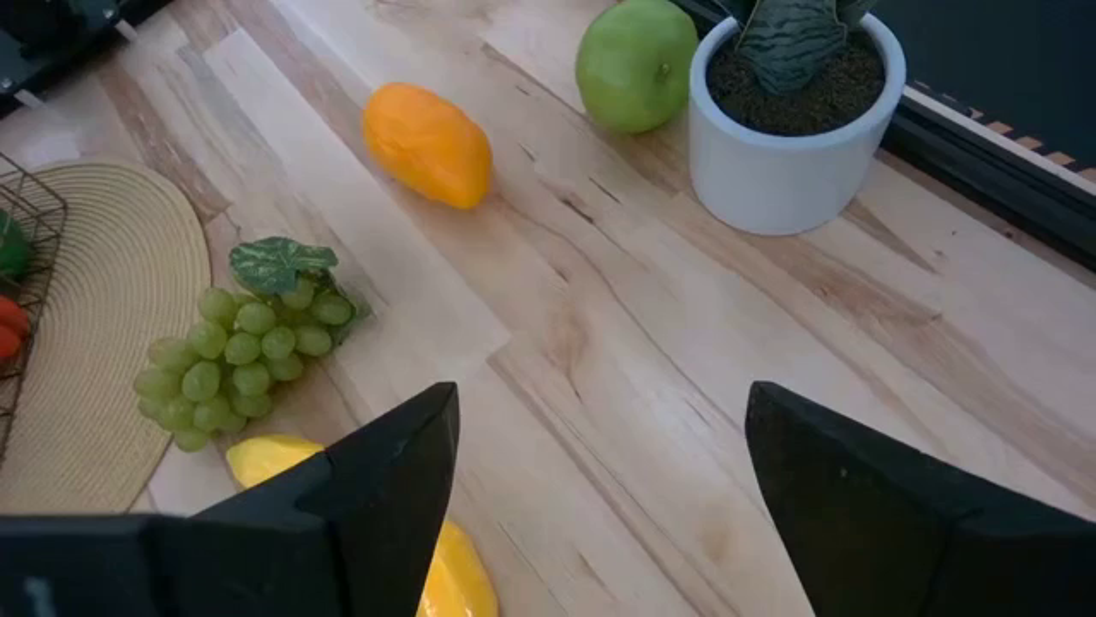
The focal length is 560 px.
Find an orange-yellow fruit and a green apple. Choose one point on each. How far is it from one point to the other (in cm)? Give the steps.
Orange-yellow fruit: at (428, 144), depth ≈ 32.1 cm
Green apple: at (637, 48), depth ≈ 30.1 cm
Offset across the image ≈ 12.6 cm
Depth offset = 32.1 − 30.1 = 2.0 cm
Straight-line distance = √(offset across the image² + depth offset²) = √(12.6² + 2.0²) = 12.8 cm
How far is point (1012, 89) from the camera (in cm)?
30.4
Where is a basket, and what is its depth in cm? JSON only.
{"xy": [36, 208], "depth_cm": 44.8}
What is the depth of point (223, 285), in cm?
37.5
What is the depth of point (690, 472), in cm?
26.4
